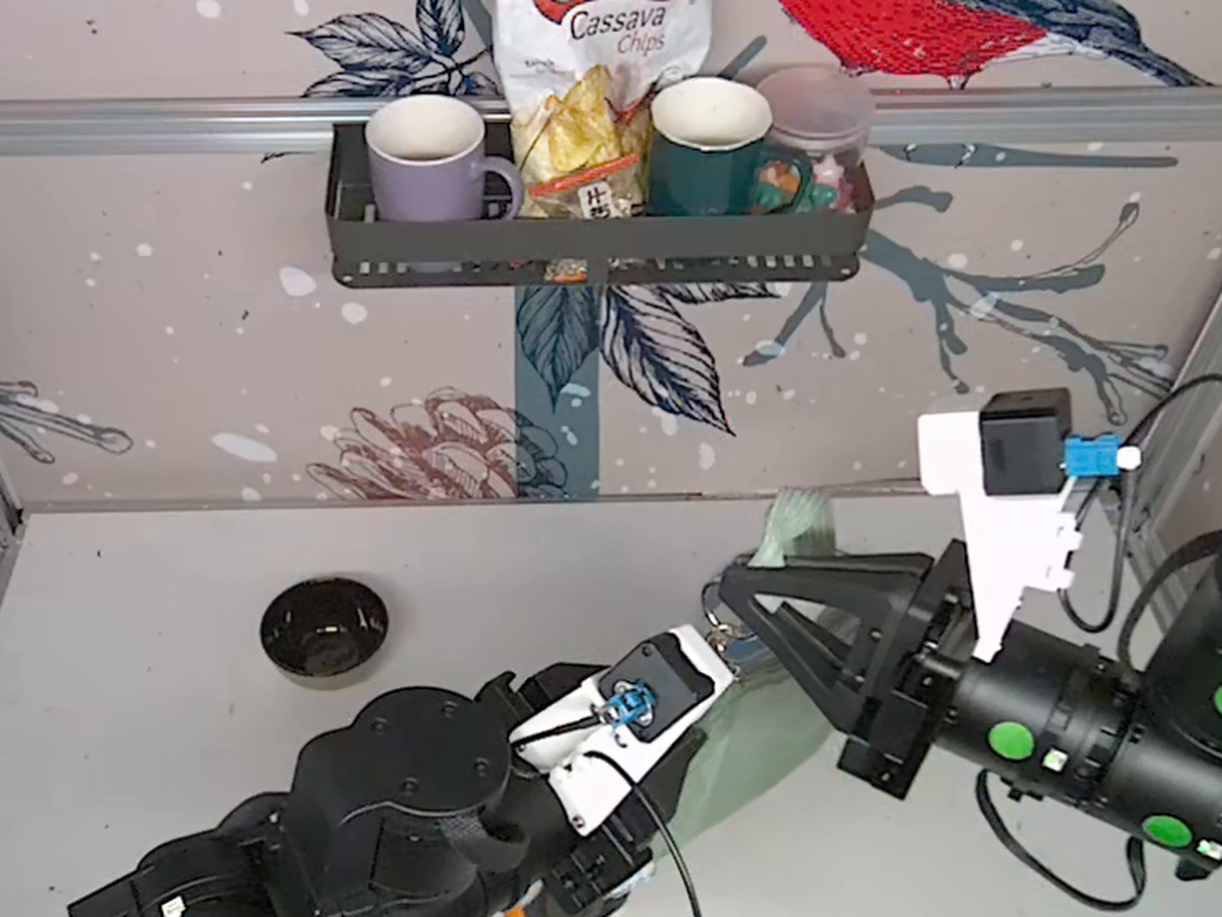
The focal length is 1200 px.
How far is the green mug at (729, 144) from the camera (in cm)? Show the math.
Opposite edges: (729, 73), (729, 215)
True size ≈ 10.1 cm
Size in the image = 215 − 73 = 142 px
Depth = focal length × true size / size in the image = 1200 × 10.1 / 142 = 85.4 cm
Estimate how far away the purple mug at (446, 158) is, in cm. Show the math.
Opposite edges: (446, 95), (446, 220)
True size ≈ 9.0 cm
Size in the image = 220 − 95 = 125 px
Depth = focal length × true size / size in the image = 1200 × 9.0 / 125 = 86.4 cm
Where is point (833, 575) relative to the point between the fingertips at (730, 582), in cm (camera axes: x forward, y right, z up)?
-2.8, 3.5, 0.2
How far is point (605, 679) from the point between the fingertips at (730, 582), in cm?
8.0
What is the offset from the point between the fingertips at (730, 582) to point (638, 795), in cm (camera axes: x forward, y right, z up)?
1.0, -3.8, -9.1
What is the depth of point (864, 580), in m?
0.465
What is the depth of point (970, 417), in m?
0.413
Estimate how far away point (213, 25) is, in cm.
92.0
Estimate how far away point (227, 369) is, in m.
1.157
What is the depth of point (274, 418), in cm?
121.4
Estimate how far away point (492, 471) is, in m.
1.262
